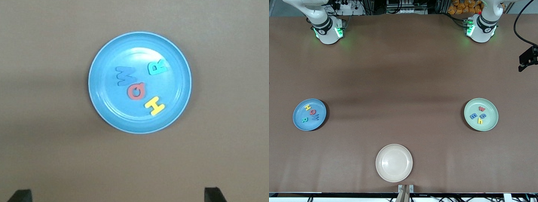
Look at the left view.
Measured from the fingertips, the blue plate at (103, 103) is 41 centimeters away.
